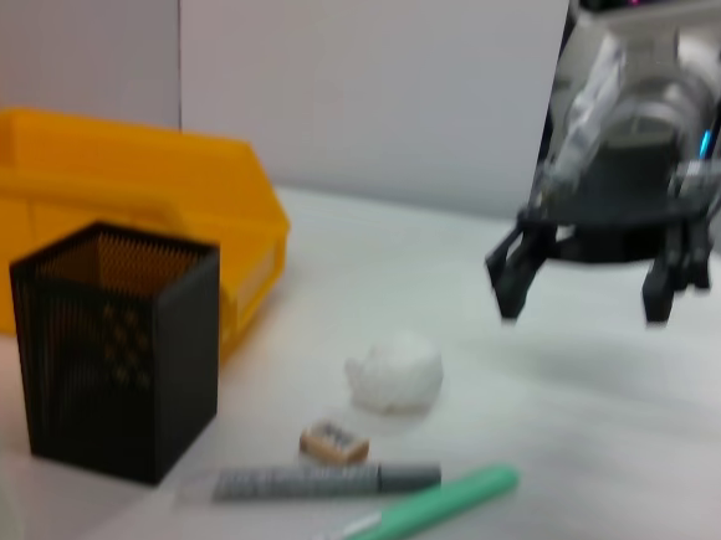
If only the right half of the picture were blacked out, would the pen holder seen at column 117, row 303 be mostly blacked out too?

No

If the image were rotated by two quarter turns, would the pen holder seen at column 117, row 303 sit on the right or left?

Right

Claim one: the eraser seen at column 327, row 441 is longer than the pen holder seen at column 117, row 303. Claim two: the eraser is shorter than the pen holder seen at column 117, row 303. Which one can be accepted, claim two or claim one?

Claim two

